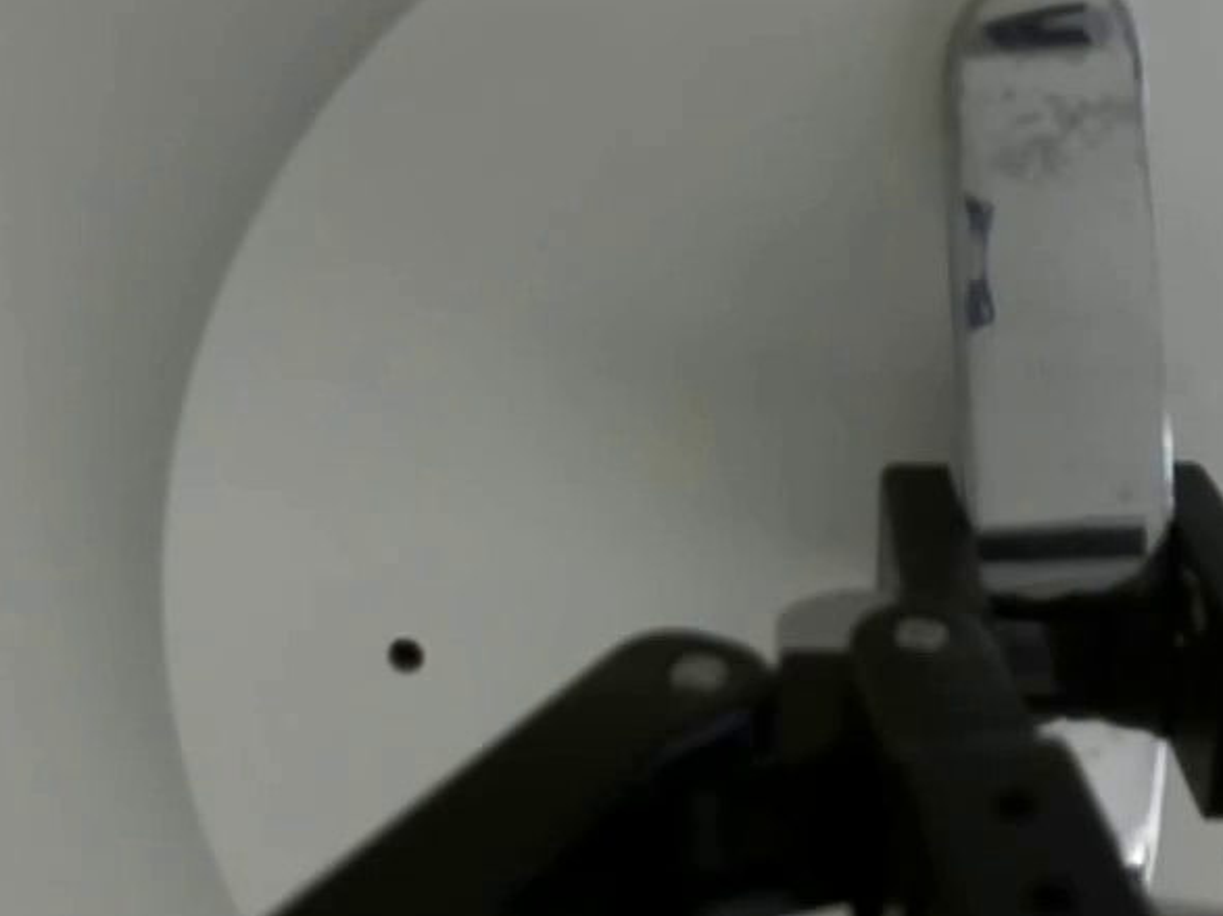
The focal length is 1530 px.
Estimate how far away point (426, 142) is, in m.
0.179
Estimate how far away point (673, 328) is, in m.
0.185
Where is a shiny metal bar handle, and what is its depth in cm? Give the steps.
Pixel: (1059, 270)
Edge pixels: (953, 281), (1157, 277)
Apparent span = √((1157 − 953)² + (281 − 277)²) = 204 px
Physical span ≈ 2.2 cm
Depth = focal length × physical span ÷ apparent span = 1530 × 2.2 ÷ 204 = 16.5 cm
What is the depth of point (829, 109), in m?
0.180
